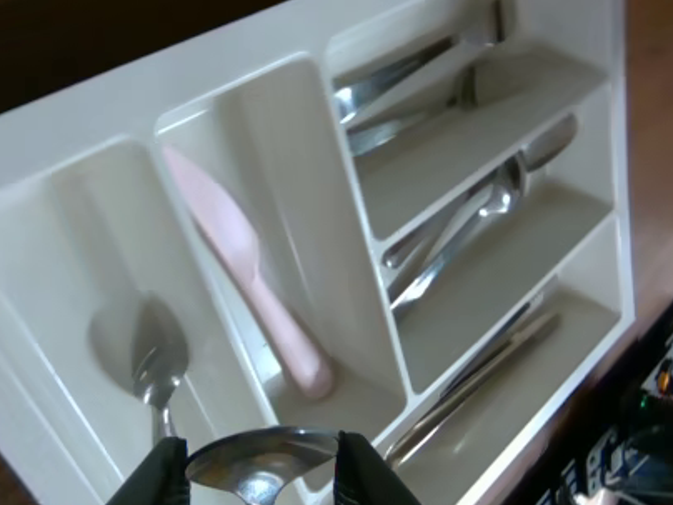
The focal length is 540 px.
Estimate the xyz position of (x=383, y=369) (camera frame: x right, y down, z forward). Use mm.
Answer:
(25, 64, 300)

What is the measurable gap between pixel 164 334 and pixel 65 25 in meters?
0.136

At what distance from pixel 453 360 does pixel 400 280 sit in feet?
0.193

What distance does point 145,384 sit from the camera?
24.5 centimetres

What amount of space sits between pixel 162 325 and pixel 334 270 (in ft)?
0.294

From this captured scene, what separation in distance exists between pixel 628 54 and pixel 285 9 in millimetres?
417

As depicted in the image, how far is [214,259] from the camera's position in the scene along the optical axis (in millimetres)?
260

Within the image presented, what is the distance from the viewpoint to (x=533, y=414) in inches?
16.02

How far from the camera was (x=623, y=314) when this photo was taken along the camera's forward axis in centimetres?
47.8

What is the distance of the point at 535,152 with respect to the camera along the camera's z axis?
0.400 metres

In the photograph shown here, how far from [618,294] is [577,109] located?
160mm

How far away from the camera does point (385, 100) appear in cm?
31.5

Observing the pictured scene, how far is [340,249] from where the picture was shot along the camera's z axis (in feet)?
0.875

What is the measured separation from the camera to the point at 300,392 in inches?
12.13

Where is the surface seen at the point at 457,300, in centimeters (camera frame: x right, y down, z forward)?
(7.8, 3.2, 36.8)

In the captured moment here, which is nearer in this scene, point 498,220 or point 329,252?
point 329,252

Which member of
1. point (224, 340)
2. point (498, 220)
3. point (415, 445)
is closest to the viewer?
point (224, 340)

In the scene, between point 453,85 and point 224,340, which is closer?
point 224,340

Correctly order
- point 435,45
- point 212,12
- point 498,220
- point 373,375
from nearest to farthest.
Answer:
point 212,12 < point 373,375 < point 435,45 < point 498,220

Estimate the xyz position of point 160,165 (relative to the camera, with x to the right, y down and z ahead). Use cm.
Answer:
(-6.2, -3.0, 18.5)

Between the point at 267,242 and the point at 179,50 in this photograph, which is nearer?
the point at 179,50

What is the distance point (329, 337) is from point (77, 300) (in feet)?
0.469

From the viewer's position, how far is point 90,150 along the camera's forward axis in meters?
0.169
